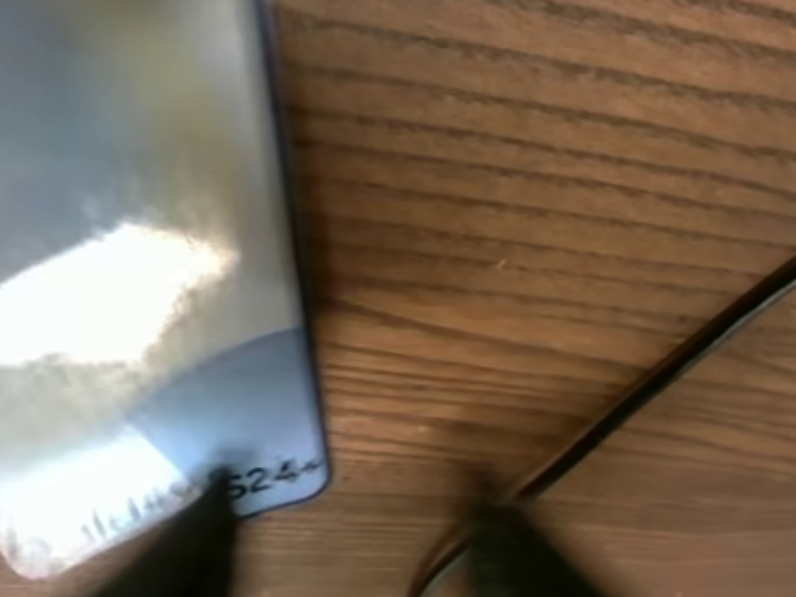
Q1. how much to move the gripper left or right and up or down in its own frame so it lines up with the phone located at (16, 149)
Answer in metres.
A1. Go 0.050 m left and 0.048 m up.

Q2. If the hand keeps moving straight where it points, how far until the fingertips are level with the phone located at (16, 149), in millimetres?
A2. The phone located at (16, 149): 21 mm.

